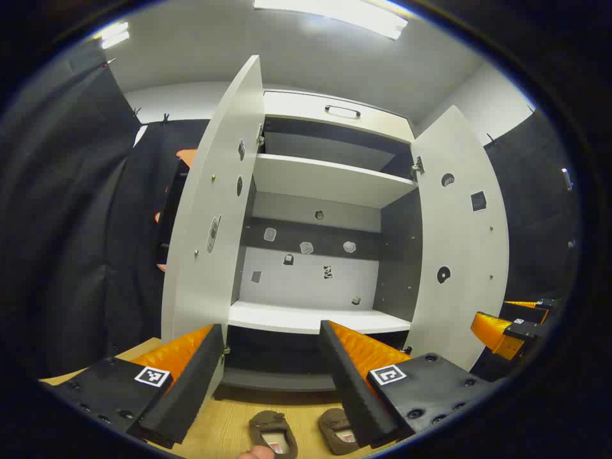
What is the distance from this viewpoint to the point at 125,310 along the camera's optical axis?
70.6cm

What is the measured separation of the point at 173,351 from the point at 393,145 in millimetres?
822

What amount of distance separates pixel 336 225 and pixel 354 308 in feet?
1.24

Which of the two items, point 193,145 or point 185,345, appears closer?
point 185,345

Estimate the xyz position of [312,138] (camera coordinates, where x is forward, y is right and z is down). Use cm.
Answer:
(69.1, 3.5, -38.4)

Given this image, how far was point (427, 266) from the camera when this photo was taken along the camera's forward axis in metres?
0.46

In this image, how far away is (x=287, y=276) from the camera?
71.4 cm

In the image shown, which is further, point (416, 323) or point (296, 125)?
point (296, 125)

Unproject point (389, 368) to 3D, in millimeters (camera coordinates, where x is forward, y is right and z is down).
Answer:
(70, 44, 73)

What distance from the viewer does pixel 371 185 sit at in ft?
2.07

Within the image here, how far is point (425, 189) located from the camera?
0.52m

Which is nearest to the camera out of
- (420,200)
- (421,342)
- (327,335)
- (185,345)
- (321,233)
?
(185,345)

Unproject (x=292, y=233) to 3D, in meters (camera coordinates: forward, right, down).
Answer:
(0.741, -0.049, 0.017)

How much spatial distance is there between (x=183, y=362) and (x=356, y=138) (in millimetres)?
781

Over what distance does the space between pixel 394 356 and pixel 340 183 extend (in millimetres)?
619

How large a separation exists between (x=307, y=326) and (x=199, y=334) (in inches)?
14.64

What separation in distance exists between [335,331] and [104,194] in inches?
49.78

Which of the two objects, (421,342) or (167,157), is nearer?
(421,342)

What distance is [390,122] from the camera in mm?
646

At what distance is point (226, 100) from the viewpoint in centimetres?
22.0

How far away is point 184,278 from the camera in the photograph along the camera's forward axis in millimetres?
161

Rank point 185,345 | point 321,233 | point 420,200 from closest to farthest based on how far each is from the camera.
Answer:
point 185,345 < point 420,200 < point 321,233

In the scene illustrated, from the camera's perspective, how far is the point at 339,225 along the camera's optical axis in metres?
0.78
